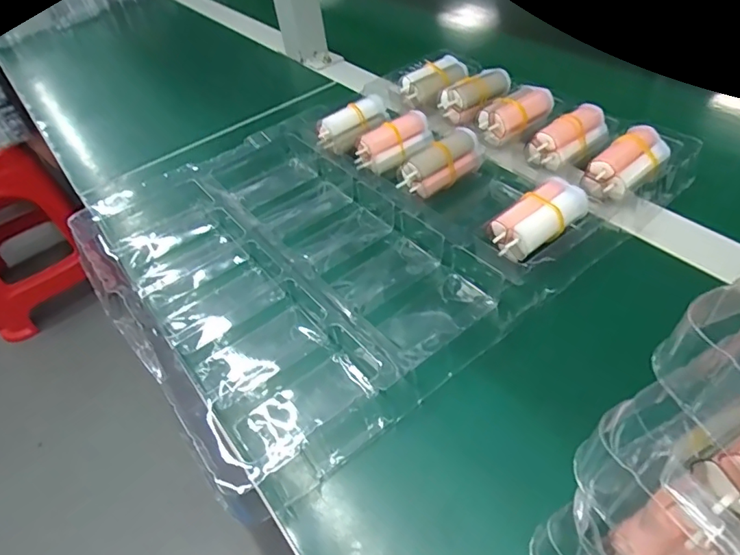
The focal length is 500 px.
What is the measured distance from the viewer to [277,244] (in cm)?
36.8

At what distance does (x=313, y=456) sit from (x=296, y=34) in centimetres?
50.7

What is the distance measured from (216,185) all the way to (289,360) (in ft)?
0.60

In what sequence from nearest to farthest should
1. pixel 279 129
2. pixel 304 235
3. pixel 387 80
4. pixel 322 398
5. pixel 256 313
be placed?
pixel 322 398, pixel 256 313, pixel 304 235, pixel 279 129, pixel 387 80

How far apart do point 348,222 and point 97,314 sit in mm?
841

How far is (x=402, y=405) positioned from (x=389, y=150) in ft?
0.73

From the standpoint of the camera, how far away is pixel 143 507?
38.34 inches

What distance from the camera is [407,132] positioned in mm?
420

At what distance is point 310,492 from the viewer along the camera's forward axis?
0.25 metres

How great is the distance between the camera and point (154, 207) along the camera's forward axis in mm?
401

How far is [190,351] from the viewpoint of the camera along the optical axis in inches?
12.34

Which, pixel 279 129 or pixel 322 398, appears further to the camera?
pixel 279 129

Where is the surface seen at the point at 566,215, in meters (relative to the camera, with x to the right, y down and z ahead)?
(0.131, -0.041, 0.334)

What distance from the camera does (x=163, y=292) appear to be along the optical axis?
0.34 m

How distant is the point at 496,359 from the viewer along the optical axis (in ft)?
0.97

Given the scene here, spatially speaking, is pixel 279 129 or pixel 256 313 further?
pixel 279 129

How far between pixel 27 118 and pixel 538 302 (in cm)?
64.2

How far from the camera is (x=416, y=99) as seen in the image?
48.3 cm

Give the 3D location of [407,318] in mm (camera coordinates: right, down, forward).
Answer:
(24, 26, 322)

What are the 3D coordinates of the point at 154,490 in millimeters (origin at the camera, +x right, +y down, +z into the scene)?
(-421, 415, 979)

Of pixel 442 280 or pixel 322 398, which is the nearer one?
pixel 322 398

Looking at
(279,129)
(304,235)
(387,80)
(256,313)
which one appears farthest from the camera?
(387,80)

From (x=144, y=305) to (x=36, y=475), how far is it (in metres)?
0.80
